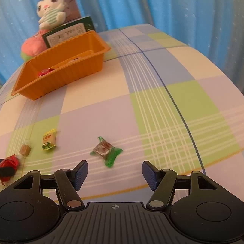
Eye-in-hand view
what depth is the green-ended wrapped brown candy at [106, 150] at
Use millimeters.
183 millimeters
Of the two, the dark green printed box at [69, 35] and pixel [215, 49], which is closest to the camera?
the dark green printed box at [69, 35]
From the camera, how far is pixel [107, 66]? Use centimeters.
35.6 centimeters
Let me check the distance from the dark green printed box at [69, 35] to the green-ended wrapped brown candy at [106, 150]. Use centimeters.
48.5 centimeters
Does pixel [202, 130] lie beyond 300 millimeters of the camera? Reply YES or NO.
NO
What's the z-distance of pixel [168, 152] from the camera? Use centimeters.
18.2 centimeters
